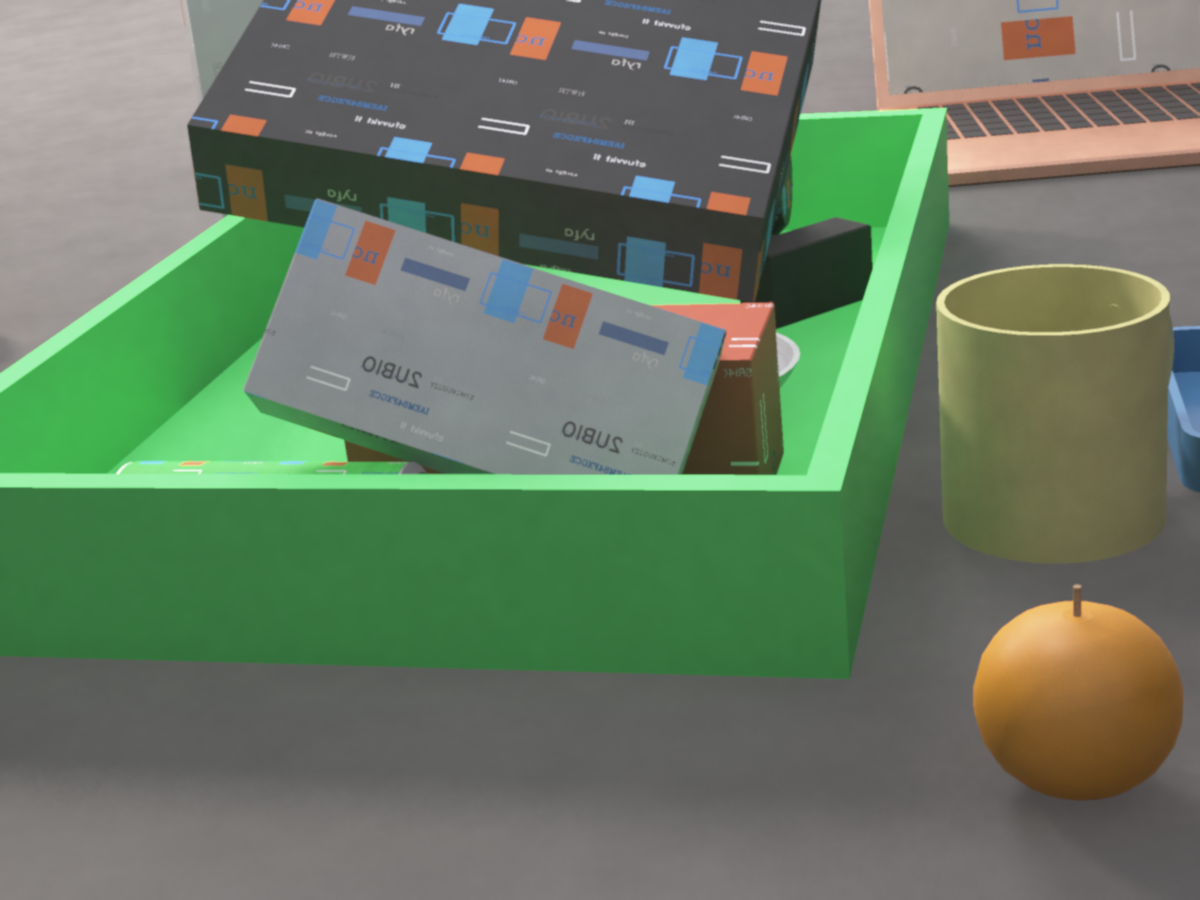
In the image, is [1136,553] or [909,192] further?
[909,192]

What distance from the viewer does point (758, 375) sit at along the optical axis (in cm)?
83.4

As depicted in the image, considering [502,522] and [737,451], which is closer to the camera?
[502,522]

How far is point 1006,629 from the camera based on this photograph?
0.625 meters

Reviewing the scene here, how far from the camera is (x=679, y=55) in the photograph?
1039 mm

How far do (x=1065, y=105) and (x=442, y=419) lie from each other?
2.770 feet

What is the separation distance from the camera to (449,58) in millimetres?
1030

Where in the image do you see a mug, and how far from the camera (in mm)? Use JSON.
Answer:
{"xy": [1054, 411], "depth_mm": 762}

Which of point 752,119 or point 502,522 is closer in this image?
point 502,522

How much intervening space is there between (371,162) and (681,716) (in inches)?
15.39

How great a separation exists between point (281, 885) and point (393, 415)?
0.220 m

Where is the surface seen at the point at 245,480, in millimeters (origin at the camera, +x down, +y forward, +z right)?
(12, 747, -135)

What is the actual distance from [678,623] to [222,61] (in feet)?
2.317

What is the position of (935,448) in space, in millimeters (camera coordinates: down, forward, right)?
(-1, 909, 156)

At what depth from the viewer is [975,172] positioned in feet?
4.363

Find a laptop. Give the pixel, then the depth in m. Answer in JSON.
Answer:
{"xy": [1046, 83], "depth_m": 1.521}

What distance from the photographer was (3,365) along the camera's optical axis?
115.9cm

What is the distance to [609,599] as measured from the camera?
0.723 meters

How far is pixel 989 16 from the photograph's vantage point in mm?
1523
